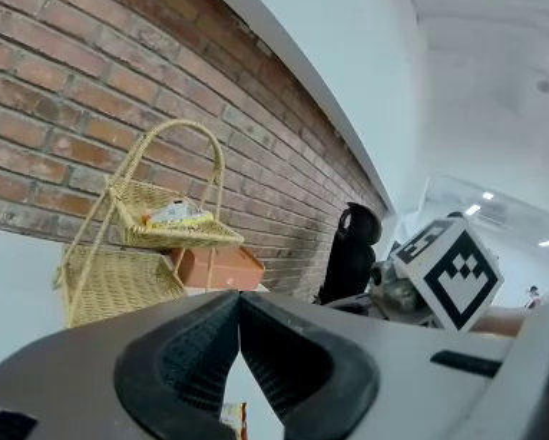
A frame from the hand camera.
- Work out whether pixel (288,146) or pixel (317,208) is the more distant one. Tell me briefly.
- Between pixel (288,146) and pixel (317,208), the more distant from the lens is pixel (317,208).
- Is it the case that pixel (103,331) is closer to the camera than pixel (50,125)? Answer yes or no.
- yes
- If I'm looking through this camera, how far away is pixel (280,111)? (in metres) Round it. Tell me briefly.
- Looking through the camera, pixel (280,111) is about 0.69m away.
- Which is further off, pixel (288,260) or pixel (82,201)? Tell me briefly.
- Between pixel (288,260) and pixel (82,201), the more distant from the lens is pixel (288,260).
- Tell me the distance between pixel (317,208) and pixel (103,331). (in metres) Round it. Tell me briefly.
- A string stretched from pixel (317,208) to pixel (103,331) would measure 1.16m.
